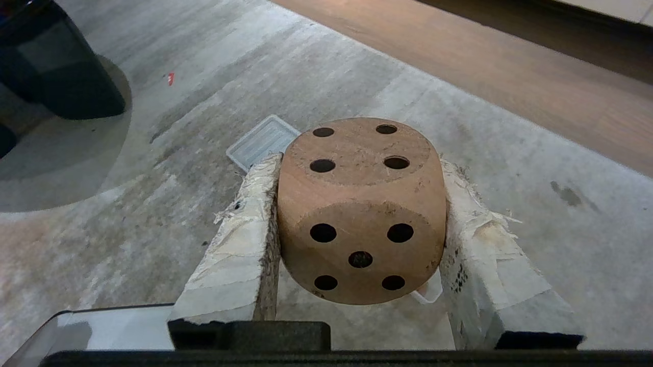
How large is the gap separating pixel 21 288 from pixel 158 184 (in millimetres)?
386

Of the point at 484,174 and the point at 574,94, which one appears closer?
the point at 484,174

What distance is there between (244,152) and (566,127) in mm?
857

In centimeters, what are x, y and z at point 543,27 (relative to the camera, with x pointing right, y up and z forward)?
(69.8, 51.0, 104.6)

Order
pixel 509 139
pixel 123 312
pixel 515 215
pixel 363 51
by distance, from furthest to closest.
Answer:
pixel 363 51 → pixel 509 139 → pixel 515 215 → pixel 123 312

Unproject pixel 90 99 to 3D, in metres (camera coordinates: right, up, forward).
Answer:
(-0.726, 0.260, 0.990)

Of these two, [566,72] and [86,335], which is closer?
[86,335]

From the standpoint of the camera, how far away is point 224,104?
3.363 feet

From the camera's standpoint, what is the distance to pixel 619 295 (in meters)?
0.62

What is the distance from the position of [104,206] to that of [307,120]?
1.967 ft

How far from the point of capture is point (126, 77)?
3.814 ft

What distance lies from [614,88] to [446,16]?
553 millimetres

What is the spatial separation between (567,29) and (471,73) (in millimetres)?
368

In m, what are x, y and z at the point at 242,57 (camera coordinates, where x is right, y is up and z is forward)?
(-0.298, 0.446, 1.139)

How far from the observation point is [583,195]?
0.74m

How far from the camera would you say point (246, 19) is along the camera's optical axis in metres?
1.26

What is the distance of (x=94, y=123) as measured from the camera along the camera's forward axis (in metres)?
1.05

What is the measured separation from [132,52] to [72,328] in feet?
3.68

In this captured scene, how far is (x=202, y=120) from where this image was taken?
100.1cm

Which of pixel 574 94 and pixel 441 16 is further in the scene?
pixel 441 16

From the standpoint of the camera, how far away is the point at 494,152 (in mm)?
821

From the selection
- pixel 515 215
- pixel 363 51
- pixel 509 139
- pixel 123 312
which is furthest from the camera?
pixel 363 51

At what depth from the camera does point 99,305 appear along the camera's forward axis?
706 mm
